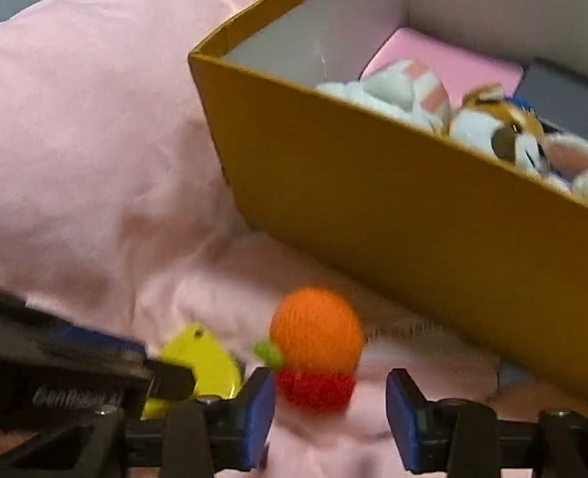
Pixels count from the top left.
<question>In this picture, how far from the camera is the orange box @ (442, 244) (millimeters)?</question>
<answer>177 mm.</answer>
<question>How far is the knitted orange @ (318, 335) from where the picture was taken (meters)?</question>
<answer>0.198 m.</answer>
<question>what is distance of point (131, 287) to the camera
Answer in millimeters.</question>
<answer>246 mm.</answer>
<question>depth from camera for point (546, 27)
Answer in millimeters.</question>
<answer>272 mm.</answer>
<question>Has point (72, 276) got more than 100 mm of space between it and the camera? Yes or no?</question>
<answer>Yes.</answer>
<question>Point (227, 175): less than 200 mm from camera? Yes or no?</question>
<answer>No.</answer>
